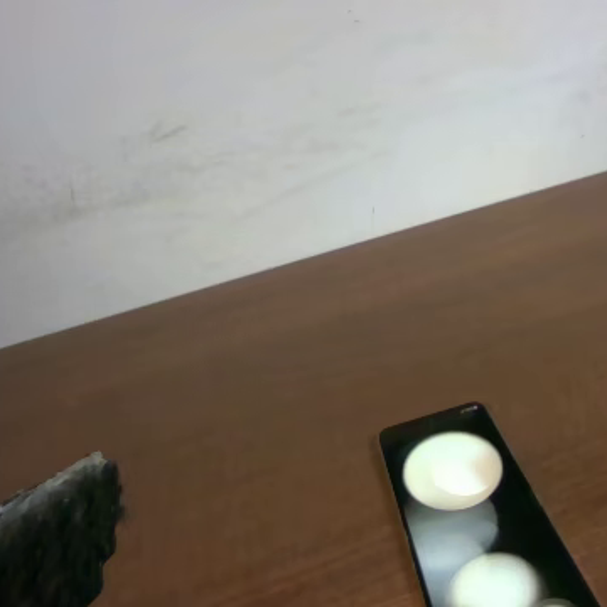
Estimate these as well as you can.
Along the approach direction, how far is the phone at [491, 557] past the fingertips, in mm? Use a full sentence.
Projected onto the approach axis, the distance from the fingertips to the phone at [491, 557] comes to 114 millimetres.
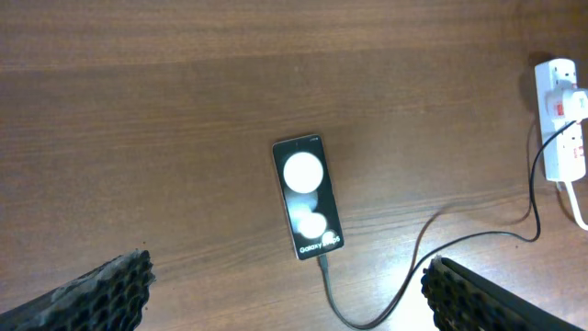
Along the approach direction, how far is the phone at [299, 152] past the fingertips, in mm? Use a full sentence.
Projected onto the approach axis, the distance from the fingertips to the phone at [299, 152] comes to 305 millimetres.
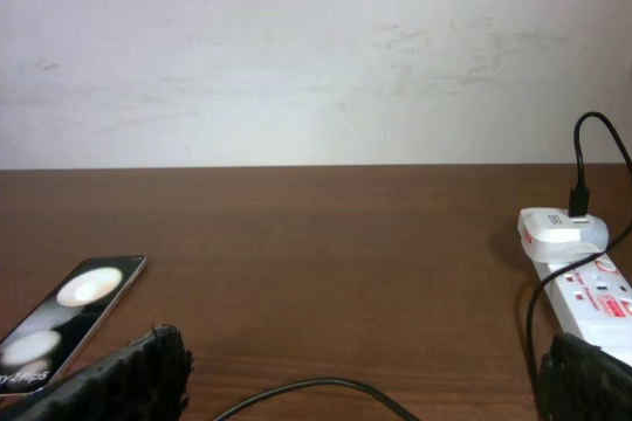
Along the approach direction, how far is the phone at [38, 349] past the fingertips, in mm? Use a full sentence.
Projected onto the approach axis, the distance from the fingertips to the phone at [38, 349] comes to 160 millimetres.
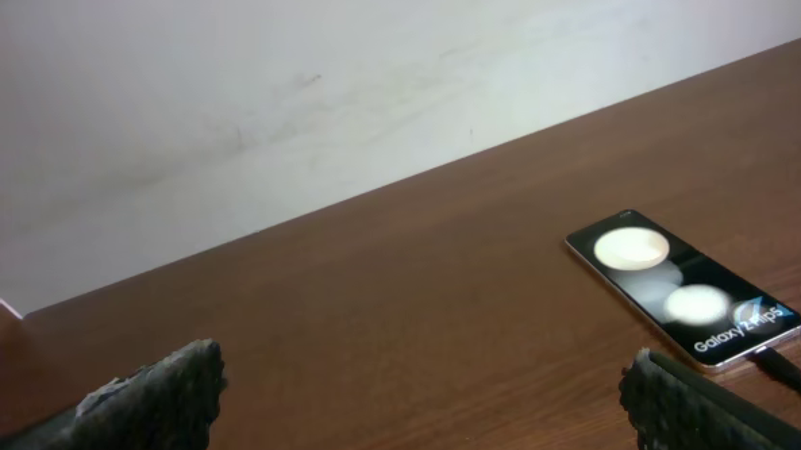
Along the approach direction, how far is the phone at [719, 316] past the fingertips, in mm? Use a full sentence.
Projected onto the approach axis, the distance from the fingertips to the phone at [719, 316] comes to 152 millimetres.
